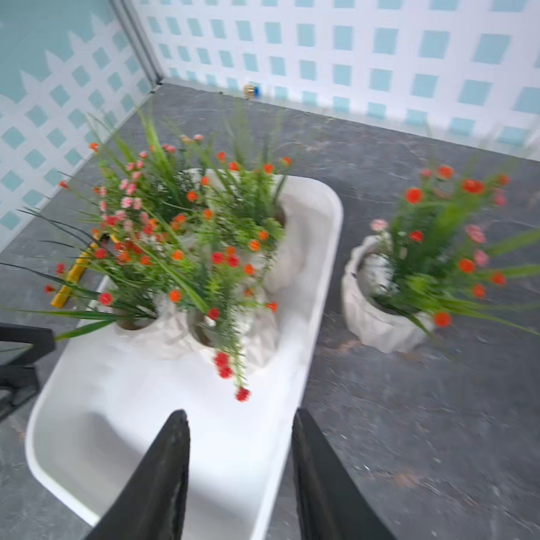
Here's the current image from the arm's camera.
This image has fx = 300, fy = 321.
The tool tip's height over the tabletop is 23.3cm.
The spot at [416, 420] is 0.0cm above the tabletop.
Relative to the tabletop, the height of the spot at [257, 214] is 12.6cm.
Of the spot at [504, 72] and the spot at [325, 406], the spot at [504, 72] is higher.
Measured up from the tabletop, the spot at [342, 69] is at 4.8cm.
